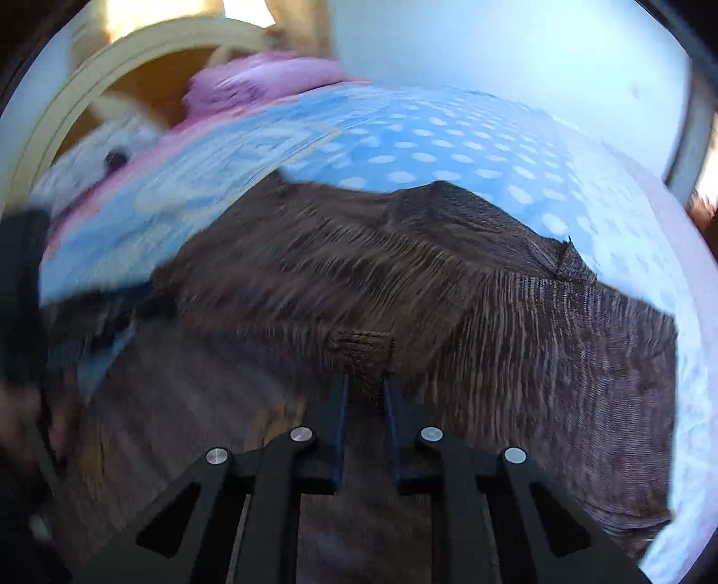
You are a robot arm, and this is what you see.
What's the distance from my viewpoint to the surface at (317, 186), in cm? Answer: 26.9 cm.
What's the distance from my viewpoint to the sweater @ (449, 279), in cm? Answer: 16.4 cm.
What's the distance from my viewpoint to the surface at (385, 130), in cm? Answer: 38.4 cm.
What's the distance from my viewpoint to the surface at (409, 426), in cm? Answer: 8.2 cm.
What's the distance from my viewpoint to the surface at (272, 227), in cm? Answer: 21.2 cm.
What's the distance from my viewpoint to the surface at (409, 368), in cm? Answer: 13.2 cm.
